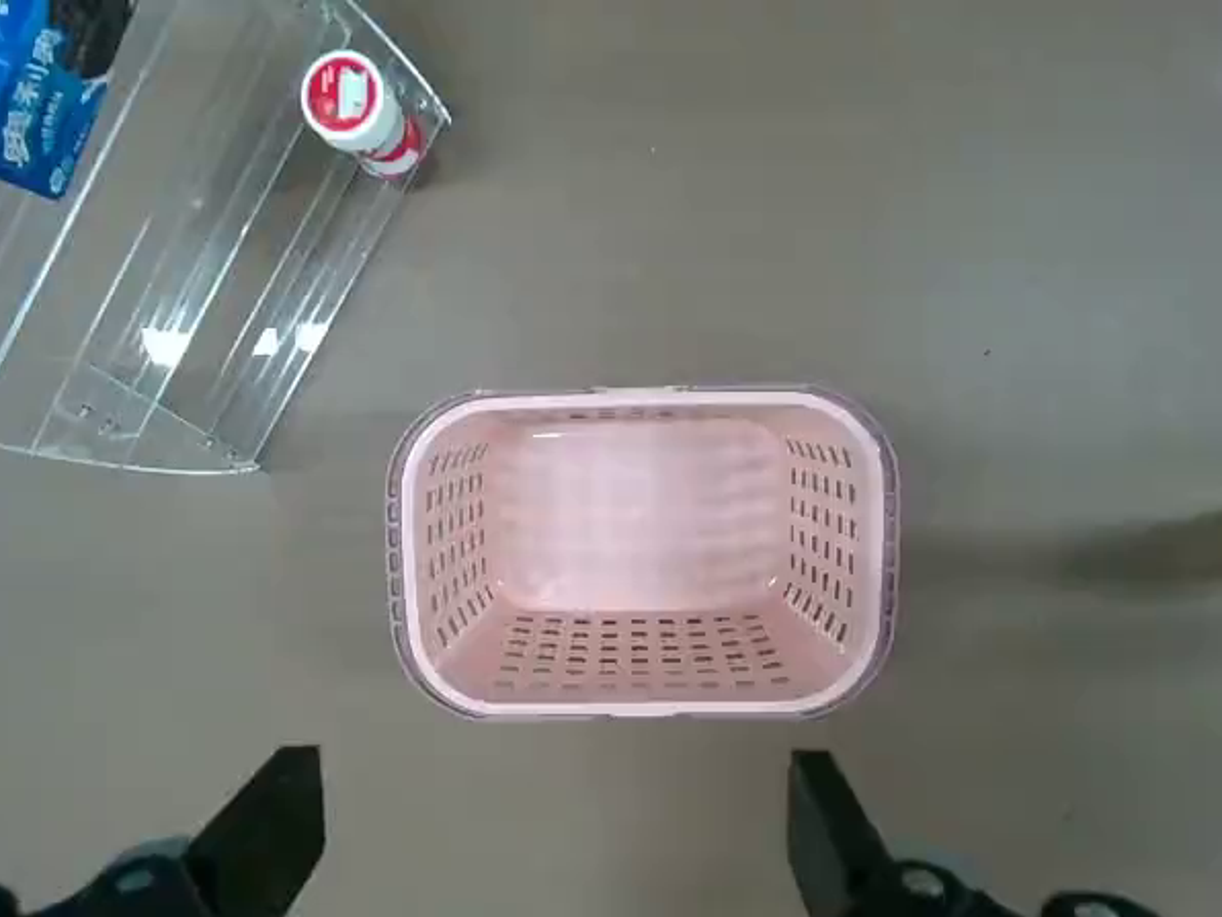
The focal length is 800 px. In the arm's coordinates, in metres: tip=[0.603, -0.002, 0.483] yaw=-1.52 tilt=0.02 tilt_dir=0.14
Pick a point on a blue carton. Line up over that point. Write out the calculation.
Blue carton: at (27, 62)
Going straight down, the gripper lands at: (603, 500)
Offset right in the picture ≈ -0.260 m
Offset up in the picture ≈ 0.231 m
Picture right, in the arm's axes = (cos(yaw), sin(yaw)) = (cos(-1.52), sin(-1.52)) = (0.051, -0.999)
Picture up, in the arm's axes = (-sin(yaw), cos(yaw)) = (0.999, 0.051)
Move = offset right * picture right + offset up * picture up = -0.260 * (0.051, -0.999) + 0.231 * (0.999, 0.051) = (0.218, 0.272) m
Target = tip + move = (0.603, -0.002) + (0.218, 0.272) = (0.821, 0.270) m
Length of the move = sqrt(0.218^2 + 0.272^2) = 0.349 m
Lined up before moving (within 0.02 m)? 0.349 >= 0.02, so no
